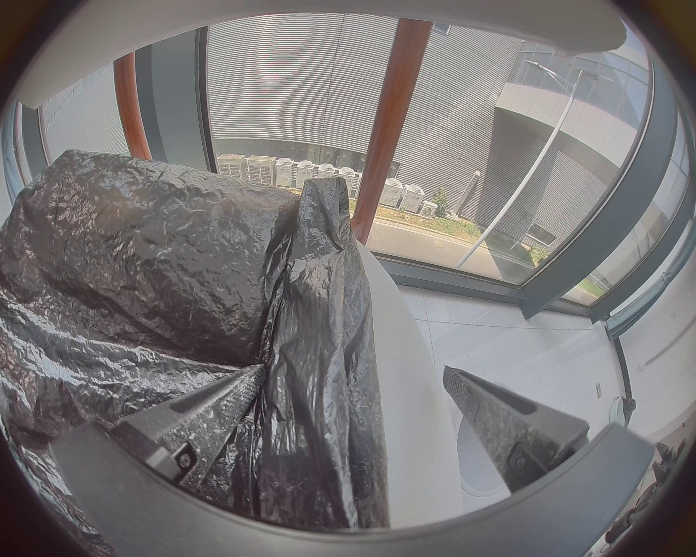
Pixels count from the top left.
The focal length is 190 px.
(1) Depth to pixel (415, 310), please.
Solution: It's about 64.0 cm away.
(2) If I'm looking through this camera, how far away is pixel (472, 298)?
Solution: About 73.7 cm from the camera.
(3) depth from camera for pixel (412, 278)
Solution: Approximately 67.3 cm.
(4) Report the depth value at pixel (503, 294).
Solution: Maybe 73.0 cm.
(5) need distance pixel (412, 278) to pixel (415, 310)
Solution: The distance is about 11.9 cm.
